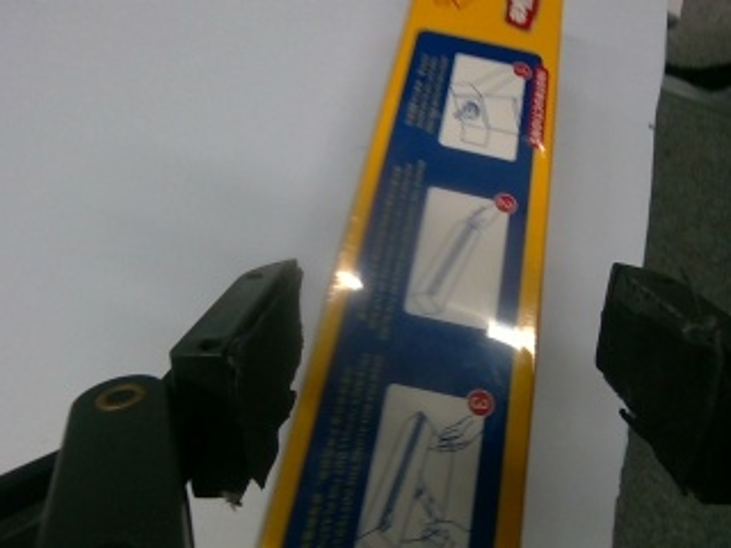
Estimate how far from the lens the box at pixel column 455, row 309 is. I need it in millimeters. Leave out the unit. 130
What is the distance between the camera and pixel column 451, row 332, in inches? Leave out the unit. 5.0
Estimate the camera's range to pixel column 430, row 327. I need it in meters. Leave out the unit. 0.127
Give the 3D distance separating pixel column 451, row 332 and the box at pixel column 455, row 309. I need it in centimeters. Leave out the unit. 0.6
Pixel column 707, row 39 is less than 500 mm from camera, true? No
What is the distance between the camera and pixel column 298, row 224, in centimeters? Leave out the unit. 19.0
